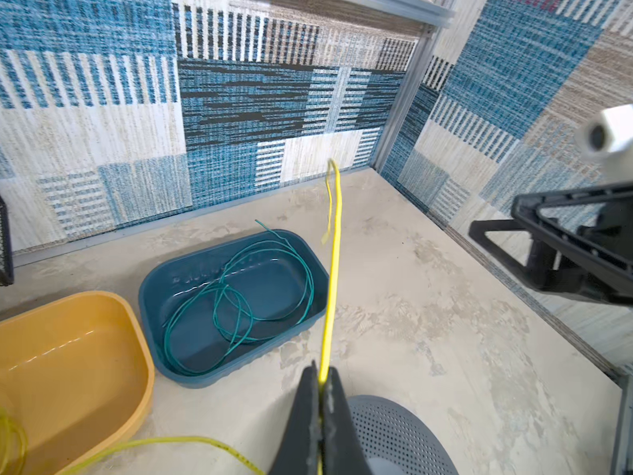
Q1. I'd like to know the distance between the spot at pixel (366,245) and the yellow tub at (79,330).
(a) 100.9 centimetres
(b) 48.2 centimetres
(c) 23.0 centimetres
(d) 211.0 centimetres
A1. (b)

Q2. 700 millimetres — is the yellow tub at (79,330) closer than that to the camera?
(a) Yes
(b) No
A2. (a)

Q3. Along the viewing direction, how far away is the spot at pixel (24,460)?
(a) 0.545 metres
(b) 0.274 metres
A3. (b)

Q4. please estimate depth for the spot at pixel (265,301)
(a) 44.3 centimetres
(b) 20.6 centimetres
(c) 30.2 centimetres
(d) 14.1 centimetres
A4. (a)

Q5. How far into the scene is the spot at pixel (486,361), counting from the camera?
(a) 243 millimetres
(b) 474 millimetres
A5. (b)

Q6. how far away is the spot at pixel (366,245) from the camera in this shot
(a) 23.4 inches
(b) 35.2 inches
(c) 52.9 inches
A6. (a)

